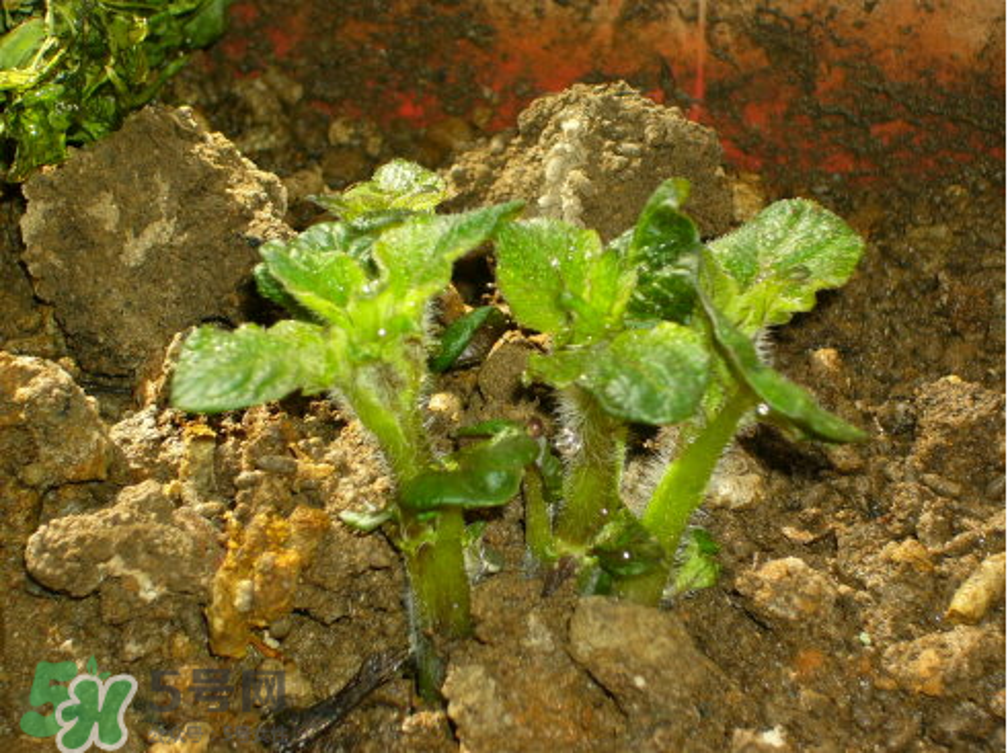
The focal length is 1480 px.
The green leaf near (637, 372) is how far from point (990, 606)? 3.2in.
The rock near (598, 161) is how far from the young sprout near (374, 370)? 3.9in.
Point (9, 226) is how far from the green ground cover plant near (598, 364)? 6.9in.
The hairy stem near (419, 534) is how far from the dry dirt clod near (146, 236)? 4.1in.
